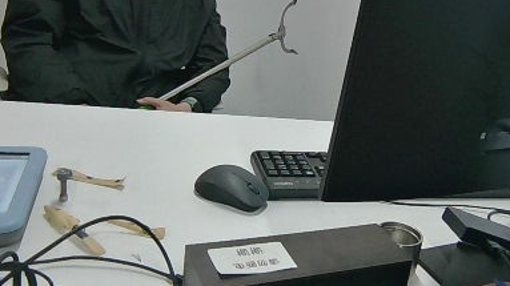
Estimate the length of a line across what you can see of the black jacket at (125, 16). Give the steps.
Physical span ≈ 53.9 cm
Edges: (1, 32), (214, 6)
Span in pixels = √((214 − 1)² + (32 − 6)²) = 215 px
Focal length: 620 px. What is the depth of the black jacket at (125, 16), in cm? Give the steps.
Distance from the camera = focal length × physical span / span in pixels = 620 × 53.9 / 215 = 155.4 cm
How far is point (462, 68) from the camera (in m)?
0.601
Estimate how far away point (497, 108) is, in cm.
64.7
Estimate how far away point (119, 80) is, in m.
1.521
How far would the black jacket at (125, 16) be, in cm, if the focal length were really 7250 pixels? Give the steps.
Distance from the camera = focal length × physical span / span in pixels = 7250 × 53.9 / 215 = 1817.6 cm
